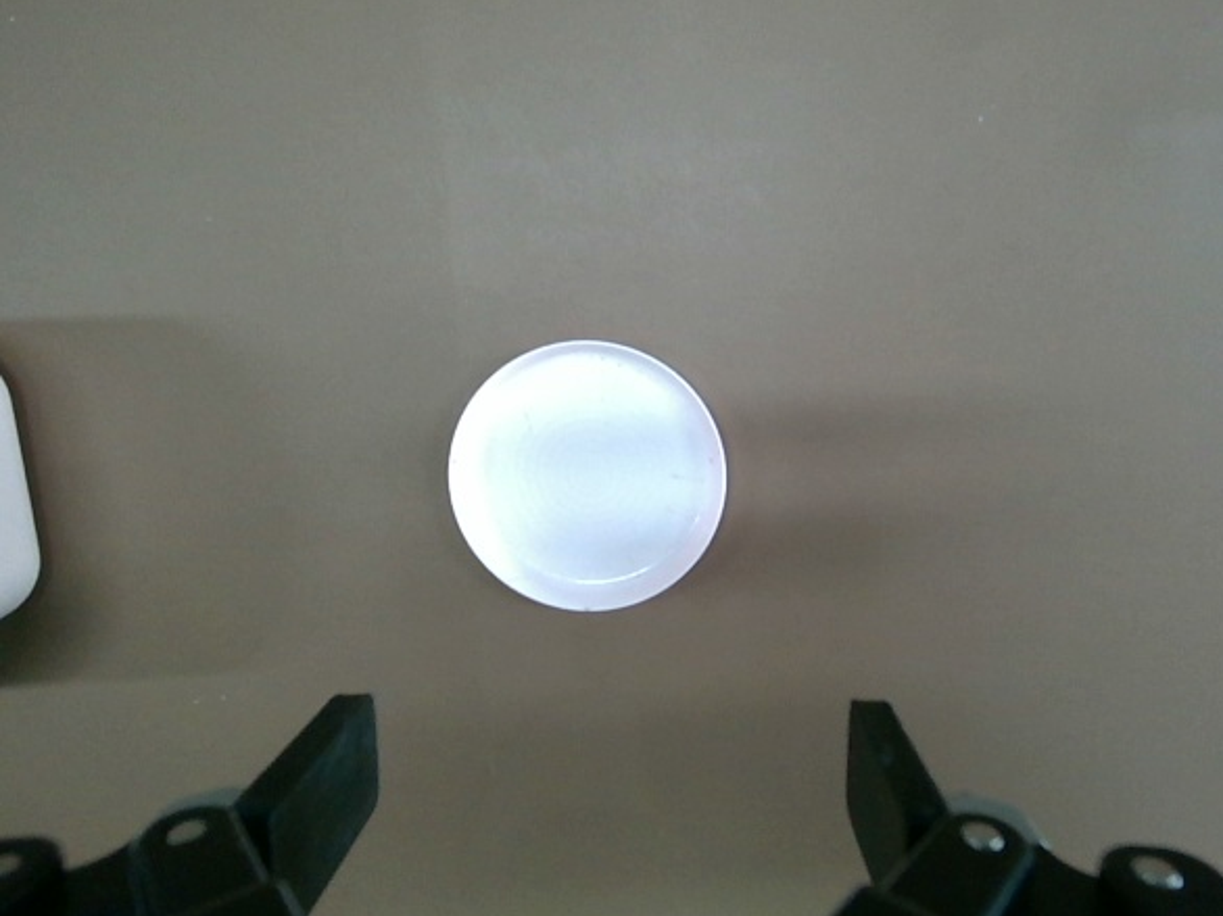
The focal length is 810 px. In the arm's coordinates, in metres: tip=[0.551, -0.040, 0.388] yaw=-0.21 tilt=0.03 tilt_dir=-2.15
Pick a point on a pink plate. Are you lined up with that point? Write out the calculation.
Pink plate: at (587, 472)
Where the gripper would land: (656, 433)
Gap right in the image: about -0.048 m
Gap up in the image: about -0.026 m
Image right, in the arm's axes = (cos(yaw), sin(yaw)) = (cos(-0.21), sin(-0.21)) = (0.978, -0.208)
Image up, in the arm's axes = (-sin(yaw), cos(yaw)) = (0.208, 0.978)
Move = gap right * image right + gap up * image up = -0.048 * (0.978, -0.208) + (-0.026) * (0.208, 0.978) = (-0.052, -0.015) m
Goal = tip + move = (0.551, -0.040) + (-0.052, -0.015) = (0.499, -0.055) m
Distance to move = sqrt((-0.052)^2 + (-0.015)^2) = 0.054 m
Lined up (within 0.02 m)? 0.054 >= 0.02, so no
